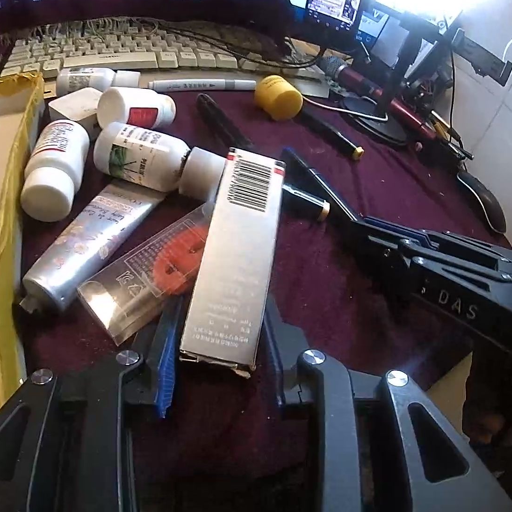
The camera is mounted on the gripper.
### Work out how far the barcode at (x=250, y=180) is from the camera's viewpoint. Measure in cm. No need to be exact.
12 cm

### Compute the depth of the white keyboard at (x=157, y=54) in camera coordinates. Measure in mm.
281 mm

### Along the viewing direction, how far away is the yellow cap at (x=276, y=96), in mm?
245 mm

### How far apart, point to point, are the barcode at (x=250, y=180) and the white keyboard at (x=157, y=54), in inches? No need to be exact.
10 in

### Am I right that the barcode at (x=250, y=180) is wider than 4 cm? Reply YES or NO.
NO

